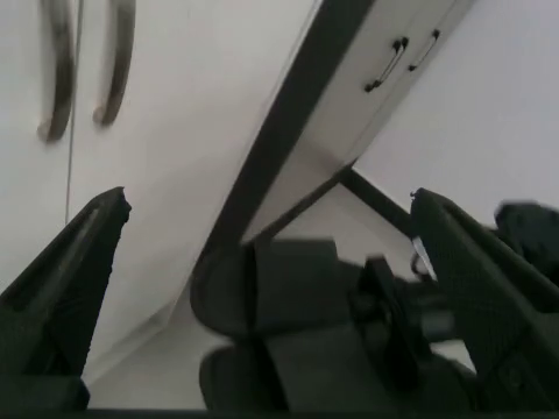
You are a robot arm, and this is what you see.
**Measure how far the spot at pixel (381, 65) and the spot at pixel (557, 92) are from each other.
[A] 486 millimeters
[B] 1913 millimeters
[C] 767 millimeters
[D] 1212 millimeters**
A

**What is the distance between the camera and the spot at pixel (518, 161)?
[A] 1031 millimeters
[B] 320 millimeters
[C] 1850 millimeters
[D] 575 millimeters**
A

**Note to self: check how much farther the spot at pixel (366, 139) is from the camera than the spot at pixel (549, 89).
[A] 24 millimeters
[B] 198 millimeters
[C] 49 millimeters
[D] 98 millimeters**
B

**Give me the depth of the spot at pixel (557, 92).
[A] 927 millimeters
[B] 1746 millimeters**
A

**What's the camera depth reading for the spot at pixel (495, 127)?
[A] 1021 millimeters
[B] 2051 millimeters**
A

